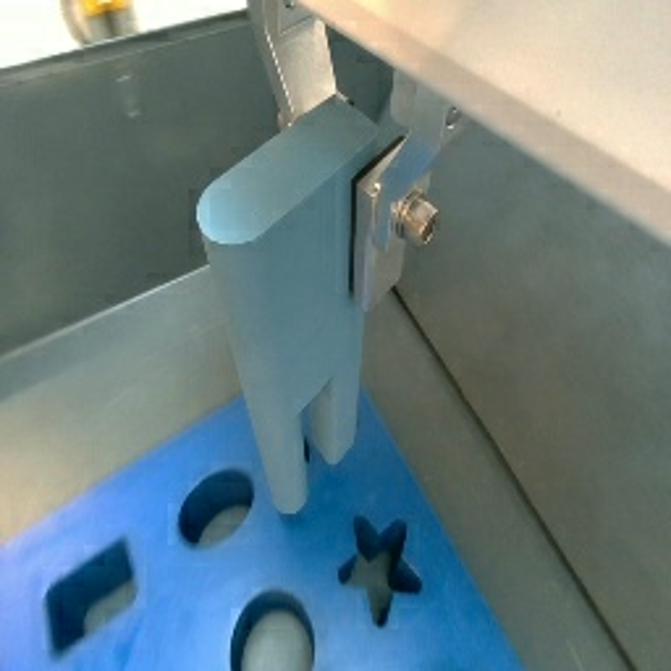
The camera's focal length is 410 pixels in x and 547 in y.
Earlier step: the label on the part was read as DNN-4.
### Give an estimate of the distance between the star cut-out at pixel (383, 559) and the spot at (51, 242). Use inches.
They're about 12.1 inches apart.

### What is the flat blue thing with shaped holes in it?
A shape-sorting board

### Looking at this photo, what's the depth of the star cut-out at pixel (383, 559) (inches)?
Its depth is about 10.8 inches.

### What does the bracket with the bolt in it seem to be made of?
It seems to be made of shiny, silver-coloured metal.

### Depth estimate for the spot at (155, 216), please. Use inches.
Around 13.7 inches.

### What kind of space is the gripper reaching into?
It is reaching into a grey, box-like space with plain walls.

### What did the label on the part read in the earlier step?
The label read DNN-4.

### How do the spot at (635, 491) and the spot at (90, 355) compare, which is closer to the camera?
The spot at (635, 491), I think.

